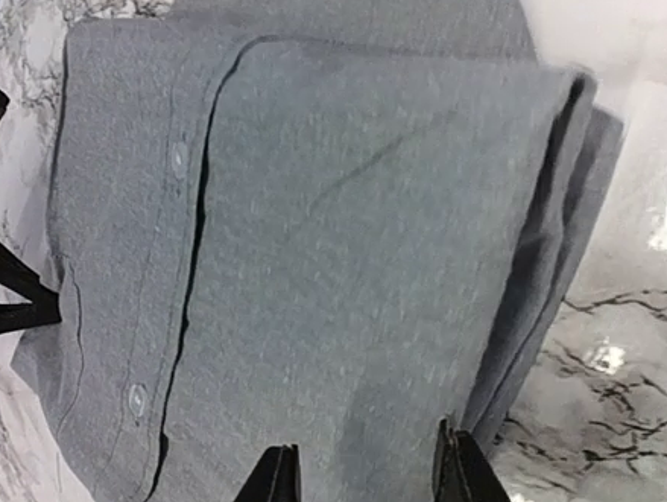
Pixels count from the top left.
The point at (x=99, y=312) sits two hundred thirty-six millimetres from the camera.
The point at (x=120, y=370) sits two hundred twenty-three millimetres from the camera.
The point at (x=128, y=239) sits two hundred twenty-one millimetres from the camera.
